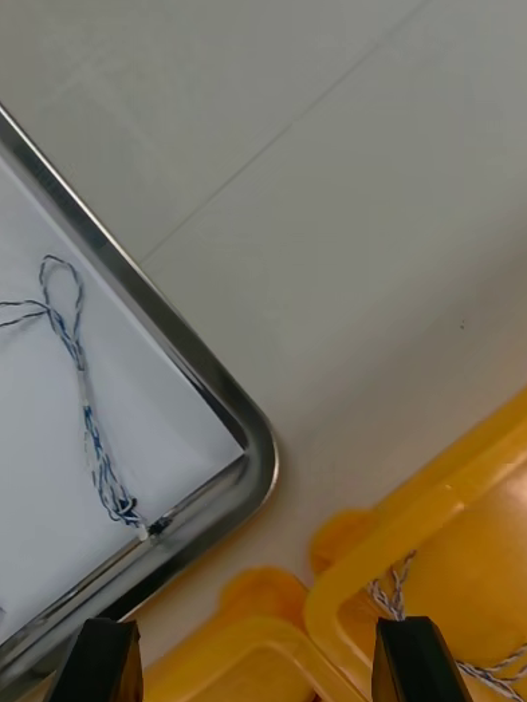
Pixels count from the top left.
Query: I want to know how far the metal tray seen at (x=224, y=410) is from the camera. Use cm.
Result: 28.5 cm
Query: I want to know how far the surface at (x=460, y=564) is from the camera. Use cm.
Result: 29.4 cm
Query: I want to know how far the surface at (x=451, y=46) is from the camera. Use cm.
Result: 27.6 cm
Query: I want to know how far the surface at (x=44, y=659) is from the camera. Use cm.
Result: 27.0 cm
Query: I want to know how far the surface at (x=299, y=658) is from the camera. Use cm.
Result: 23.2 cm
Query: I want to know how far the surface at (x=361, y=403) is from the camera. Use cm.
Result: 29.2 cm
